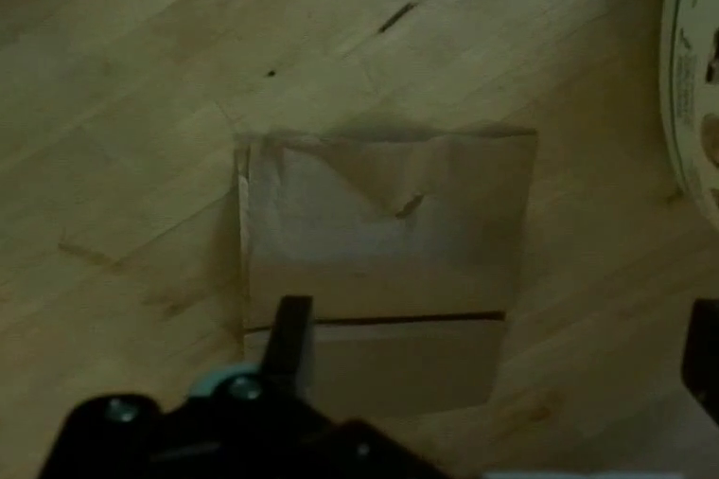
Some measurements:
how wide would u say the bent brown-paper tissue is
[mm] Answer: 167
